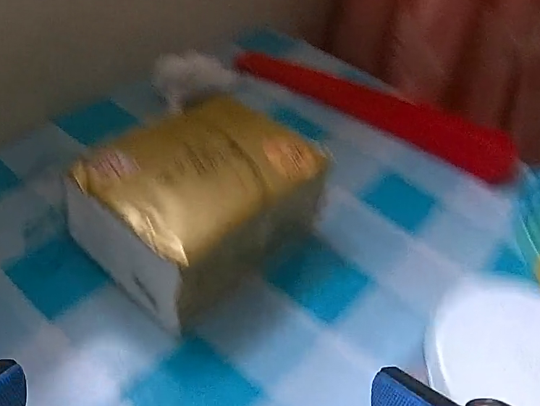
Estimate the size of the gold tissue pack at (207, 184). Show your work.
Real span ~ 14.1 cm
Endpoints: (103, 266), (282, 126)
Span in the image = sqrt((282 - 103)**2 + (266 - 126)**2) = 227 px
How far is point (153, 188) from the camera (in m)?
0.287
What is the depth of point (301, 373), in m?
0.288
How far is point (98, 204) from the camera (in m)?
0.284
